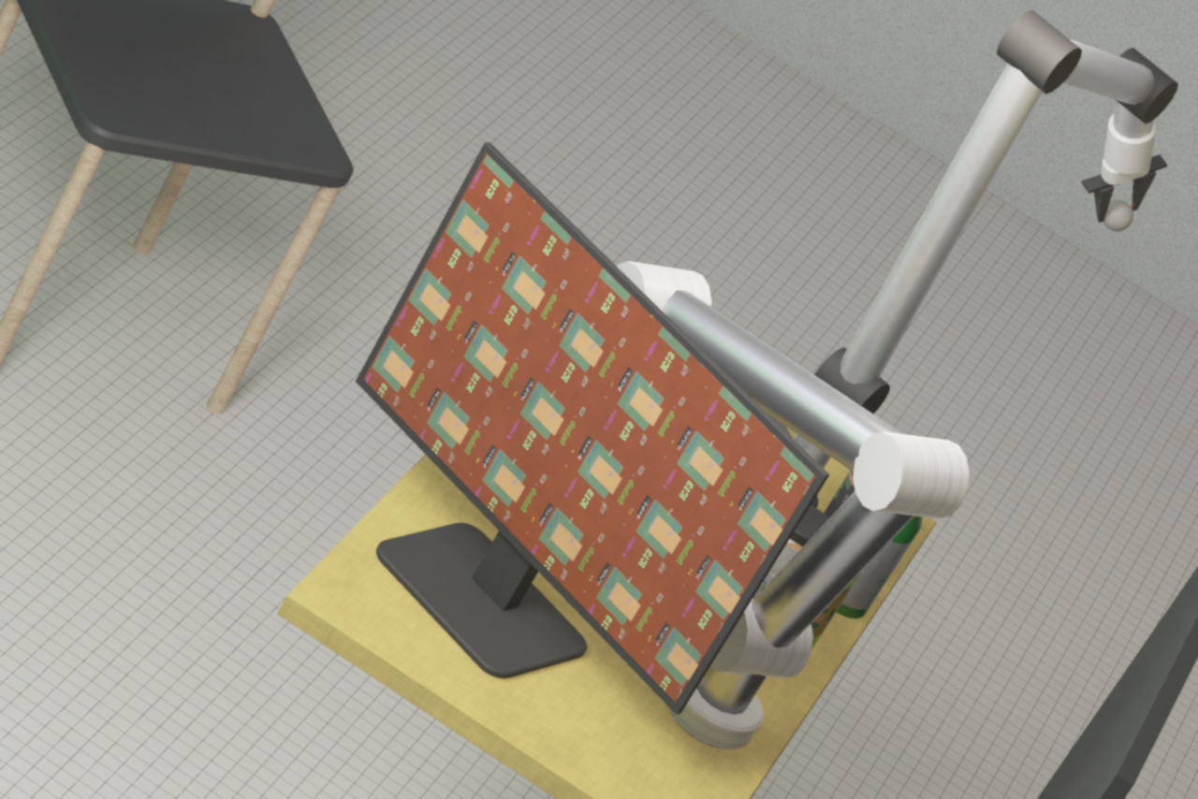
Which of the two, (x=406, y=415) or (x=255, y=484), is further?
(x=255, y=484)

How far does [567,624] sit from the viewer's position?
4644 mm

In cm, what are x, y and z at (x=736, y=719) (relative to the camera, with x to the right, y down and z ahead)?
(15.0, 35.1, 460.0)

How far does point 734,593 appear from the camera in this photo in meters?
4.38

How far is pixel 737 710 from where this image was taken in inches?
181.31

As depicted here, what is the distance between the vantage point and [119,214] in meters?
6.56

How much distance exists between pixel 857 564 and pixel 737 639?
6.81 inches

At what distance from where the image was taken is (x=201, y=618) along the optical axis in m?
5.83

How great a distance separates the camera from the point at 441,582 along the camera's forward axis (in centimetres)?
459.5

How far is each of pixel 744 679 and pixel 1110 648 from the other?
2.43 metres

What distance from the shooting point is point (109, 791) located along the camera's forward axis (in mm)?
5440

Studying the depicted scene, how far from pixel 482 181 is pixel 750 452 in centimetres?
44.3

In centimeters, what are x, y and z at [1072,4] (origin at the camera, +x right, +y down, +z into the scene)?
(88.5, -74.0, 786.7)

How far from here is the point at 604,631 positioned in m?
4.50

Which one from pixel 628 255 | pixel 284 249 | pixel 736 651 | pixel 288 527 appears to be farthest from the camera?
pixel 628 255

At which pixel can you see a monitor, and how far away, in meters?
[576, 450], 4.495 meters

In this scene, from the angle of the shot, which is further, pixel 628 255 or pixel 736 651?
pixel 628 255

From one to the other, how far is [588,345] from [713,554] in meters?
0.27
